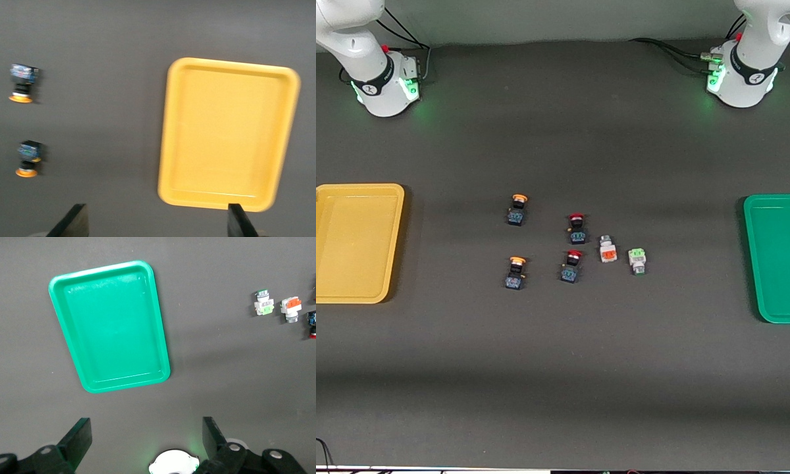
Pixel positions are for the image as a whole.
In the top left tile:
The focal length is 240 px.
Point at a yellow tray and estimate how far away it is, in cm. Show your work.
Position in the image: (229, 132)
Endpoints: (220, 209), (235, 62)
Span in pixels = √((235 - 220)² + (209 - 62)²) = 148 px
Actual span ≈ 33.4 cm
Distance from the camera = focal length × actual span / span in pixels = 240 × 33.4 / 148 = 54.2 cm
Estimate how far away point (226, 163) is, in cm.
55.8
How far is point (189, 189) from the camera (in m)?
0.58
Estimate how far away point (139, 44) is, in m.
0.49
